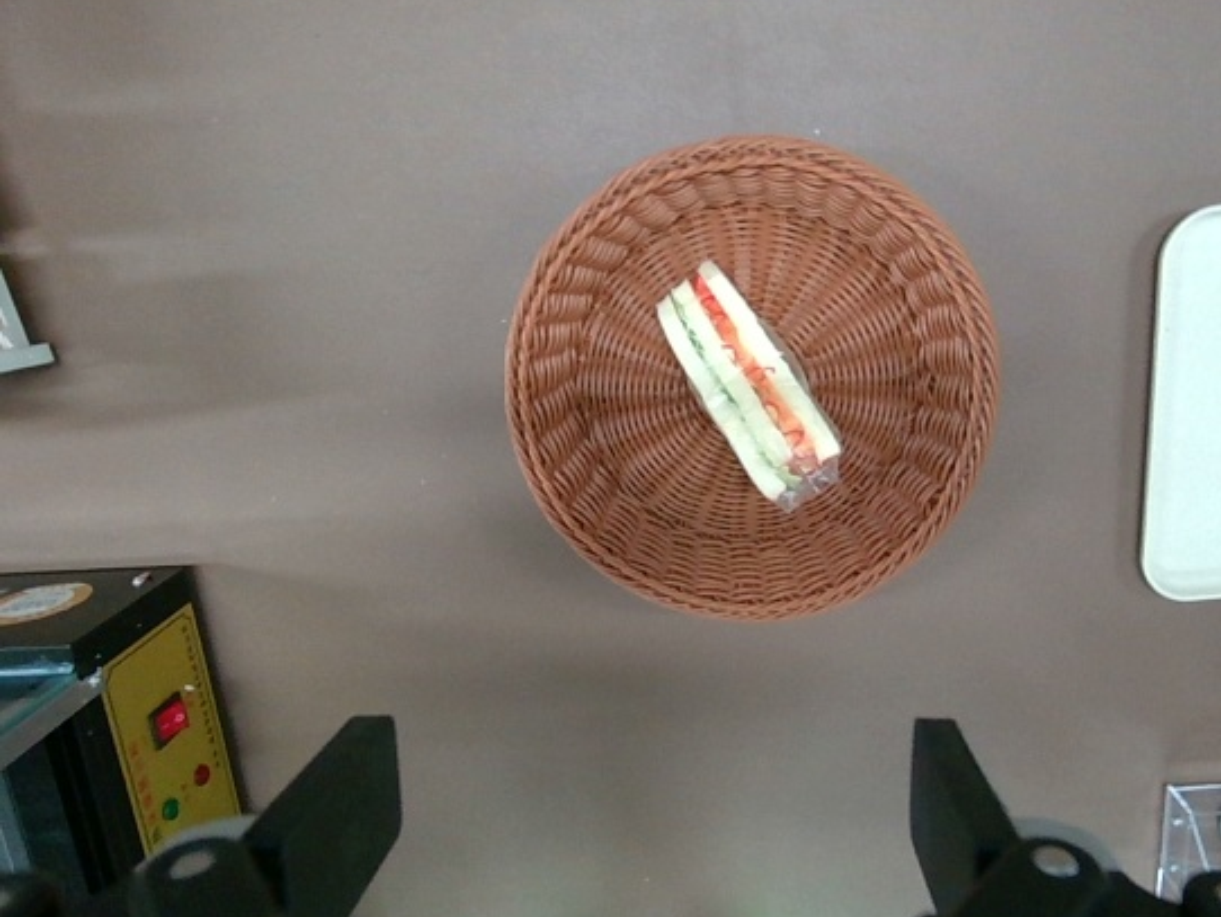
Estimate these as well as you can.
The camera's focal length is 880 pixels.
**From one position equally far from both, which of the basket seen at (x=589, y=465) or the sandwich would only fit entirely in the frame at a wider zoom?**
the basket

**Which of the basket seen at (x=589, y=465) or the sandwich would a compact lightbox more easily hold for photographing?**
the sandwich

